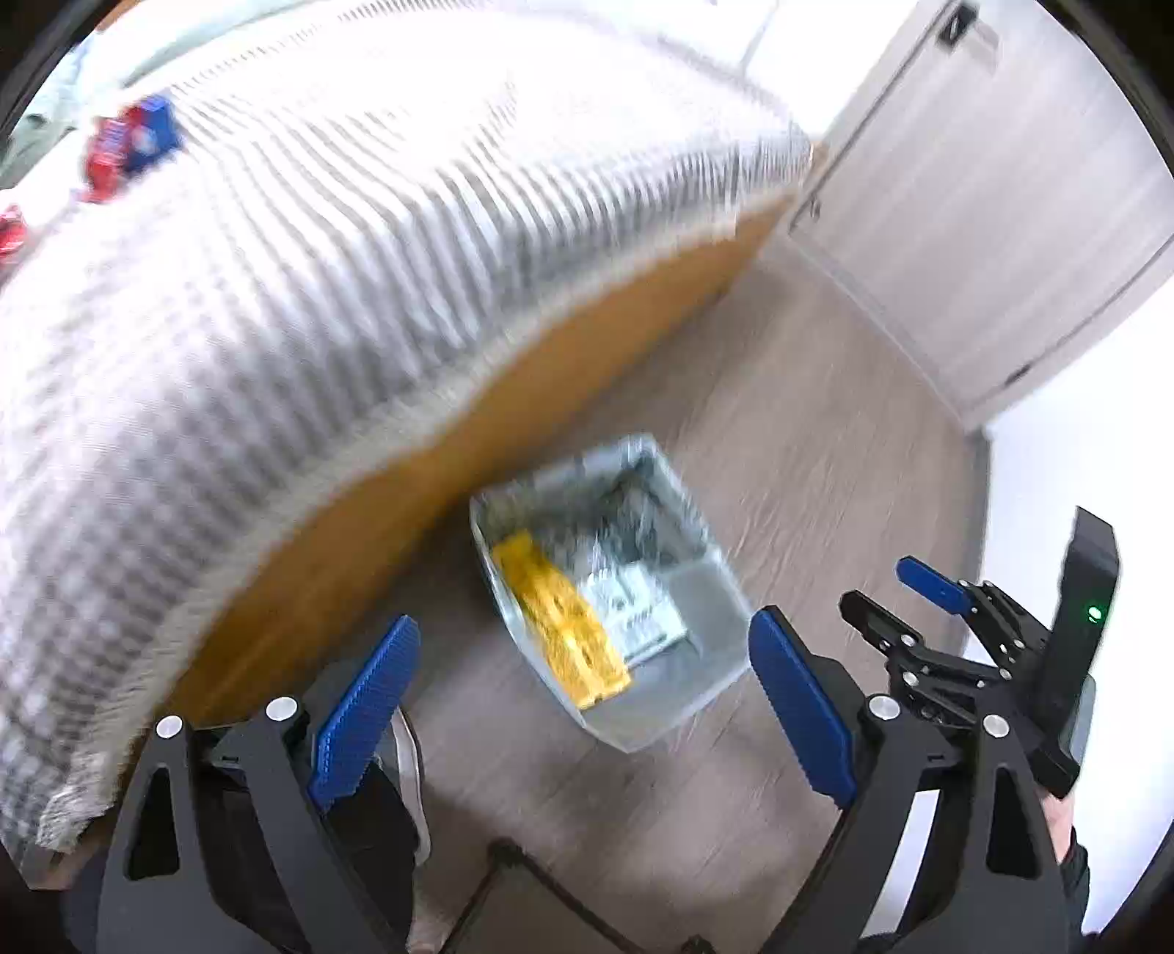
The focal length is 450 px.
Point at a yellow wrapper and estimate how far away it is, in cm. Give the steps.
Location: (580, 654)
Endpoints: (537, 630), (586, 601)
Apparent size = √((586 - 537)² + (630 - 601)²) = 57 px
True size ≈ 6.7 cm
Depth = focal length · true size / apparent size = 450 · 6.7 / 57 = 52.9 cm
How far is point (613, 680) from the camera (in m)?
0.482
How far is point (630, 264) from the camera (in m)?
0.293
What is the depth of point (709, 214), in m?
0.329
